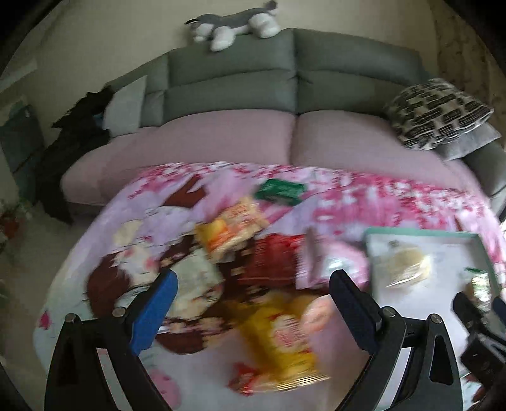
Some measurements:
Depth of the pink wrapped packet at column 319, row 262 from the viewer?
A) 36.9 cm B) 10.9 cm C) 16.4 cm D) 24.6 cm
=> C)
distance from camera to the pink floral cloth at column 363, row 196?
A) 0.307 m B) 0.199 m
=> A)
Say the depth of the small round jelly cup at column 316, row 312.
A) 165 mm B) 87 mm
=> A)
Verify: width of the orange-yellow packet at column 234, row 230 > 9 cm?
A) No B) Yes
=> A)
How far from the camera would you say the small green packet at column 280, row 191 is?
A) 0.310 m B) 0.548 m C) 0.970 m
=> A)
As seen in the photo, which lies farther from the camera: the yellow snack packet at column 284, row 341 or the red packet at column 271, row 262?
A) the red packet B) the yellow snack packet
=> A)
